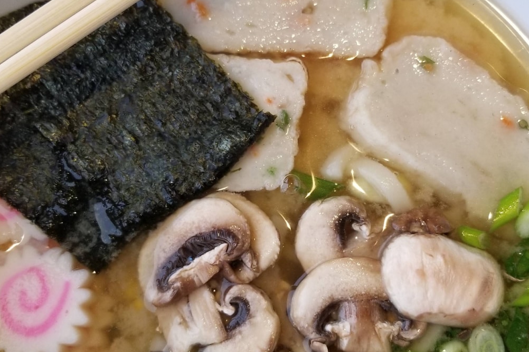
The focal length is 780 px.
Operator: The chopped scallion green at (313, 185) — depth, in cm? Answer in JSON.
Robot: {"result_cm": 22.6}
Operator: The point at (399, 175) — depth, in cm? Answer in JSON.
Robot: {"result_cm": 22.7}
Operator: The pink swirl fish cake at (31, 305) — depth, in cm? Answer in JSON.
Robot: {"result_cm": 21.2}
Operator: The point at (475, 128) — depth, in cm? Answer in JSON.
Robot: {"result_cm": 22.8}
Operator: The point at (288, 49) — depth, in cm? Answer in JSON.
Robot: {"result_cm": 23.2}
Operator: The point at (345, 103) — depth, in cm? Answer in JSON.
Robot: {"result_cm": 23.1}
